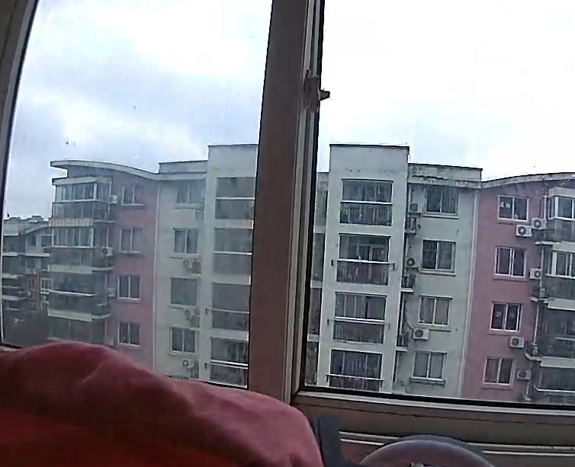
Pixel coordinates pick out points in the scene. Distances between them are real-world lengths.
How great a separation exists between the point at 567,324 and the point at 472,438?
0.237m

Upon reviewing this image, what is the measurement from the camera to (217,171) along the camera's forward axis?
0.762 m

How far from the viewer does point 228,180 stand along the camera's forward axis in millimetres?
756

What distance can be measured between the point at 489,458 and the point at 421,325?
23.0cm

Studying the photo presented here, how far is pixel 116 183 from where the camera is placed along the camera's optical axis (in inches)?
31.98

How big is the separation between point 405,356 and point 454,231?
0.208 meters

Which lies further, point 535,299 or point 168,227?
point 168,227

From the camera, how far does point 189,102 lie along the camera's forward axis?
2.560ft

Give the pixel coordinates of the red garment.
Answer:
(16, 465)

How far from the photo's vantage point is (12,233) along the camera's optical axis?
876 mm

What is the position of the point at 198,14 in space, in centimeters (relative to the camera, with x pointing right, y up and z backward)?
(-16.2, 40.4, -78.3)

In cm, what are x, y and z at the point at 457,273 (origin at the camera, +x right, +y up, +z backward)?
(25.8, -5.7, -68.3)

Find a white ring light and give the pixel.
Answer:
(447, 457)

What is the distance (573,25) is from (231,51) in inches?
23.16

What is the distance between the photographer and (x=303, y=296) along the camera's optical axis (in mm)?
712

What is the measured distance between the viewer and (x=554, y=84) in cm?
65.1

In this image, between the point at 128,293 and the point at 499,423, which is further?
the point at 128,293

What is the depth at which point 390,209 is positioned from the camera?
0.708m
